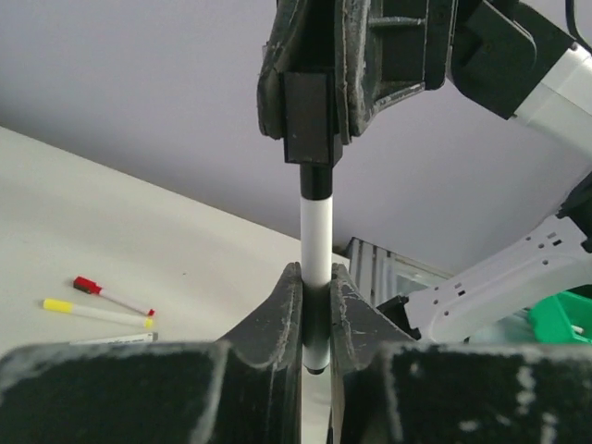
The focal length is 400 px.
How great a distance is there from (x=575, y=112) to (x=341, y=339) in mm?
274

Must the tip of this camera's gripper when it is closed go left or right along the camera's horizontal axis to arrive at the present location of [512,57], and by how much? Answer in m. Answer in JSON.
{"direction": "right", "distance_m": 0.123}

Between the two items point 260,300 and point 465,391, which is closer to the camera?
point 465,391

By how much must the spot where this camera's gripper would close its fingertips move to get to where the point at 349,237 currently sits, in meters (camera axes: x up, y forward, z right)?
(-0.012, 0.630, 0.098)

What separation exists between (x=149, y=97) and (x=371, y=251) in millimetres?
481

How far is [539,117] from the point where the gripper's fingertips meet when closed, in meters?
0.215

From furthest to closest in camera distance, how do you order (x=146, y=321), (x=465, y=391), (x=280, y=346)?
(x=146, y=321) → (x=280, y=346) → (x=465, y=391)

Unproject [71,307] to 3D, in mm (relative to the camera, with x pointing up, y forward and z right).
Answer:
(-103, 491, -267)

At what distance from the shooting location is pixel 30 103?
0.733 meters

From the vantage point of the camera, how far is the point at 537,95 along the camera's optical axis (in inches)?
9.87

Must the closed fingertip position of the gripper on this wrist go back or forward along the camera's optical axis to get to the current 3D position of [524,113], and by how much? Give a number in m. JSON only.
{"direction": "forward", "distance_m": 0.109}

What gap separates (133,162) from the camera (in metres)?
0.764

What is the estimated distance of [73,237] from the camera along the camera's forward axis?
0.581 metres

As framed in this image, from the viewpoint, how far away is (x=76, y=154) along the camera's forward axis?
2.362 feet

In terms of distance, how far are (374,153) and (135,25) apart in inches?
16.69

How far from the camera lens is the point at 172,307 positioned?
54.2 cm

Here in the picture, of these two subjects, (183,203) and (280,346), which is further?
(183,203)

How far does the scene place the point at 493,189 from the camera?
66.9 cm

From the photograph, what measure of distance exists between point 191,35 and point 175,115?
137 millimetres

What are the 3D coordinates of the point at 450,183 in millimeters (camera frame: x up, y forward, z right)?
(67, 678, 270)

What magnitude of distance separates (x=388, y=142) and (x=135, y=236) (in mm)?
429

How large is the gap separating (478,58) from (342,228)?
1.795 feet

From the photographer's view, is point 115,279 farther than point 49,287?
Yes

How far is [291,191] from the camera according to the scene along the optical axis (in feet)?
2.436

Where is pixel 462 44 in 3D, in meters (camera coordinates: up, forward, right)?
(0.107, 0.234, 0.101)

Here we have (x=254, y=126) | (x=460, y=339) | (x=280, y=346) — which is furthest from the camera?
(x=254, y=126)

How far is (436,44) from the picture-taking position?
0.488ft
